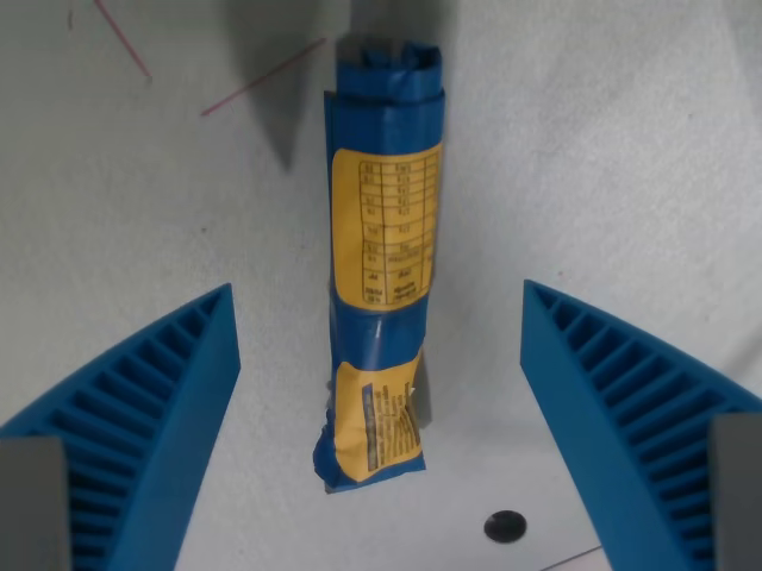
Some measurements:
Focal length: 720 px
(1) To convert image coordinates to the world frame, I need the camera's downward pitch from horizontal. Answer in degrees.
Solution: 64
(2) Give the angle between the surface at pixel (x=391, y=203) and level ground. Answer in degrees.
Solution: 1
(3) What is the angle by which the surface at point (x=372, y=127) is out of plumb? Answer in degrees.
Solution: 61
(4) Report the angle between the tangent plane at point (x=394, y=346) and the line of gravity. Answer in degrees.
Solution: 69
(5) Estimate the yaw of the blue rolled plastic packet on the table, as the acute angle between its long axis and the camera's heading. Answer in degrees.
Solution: 3
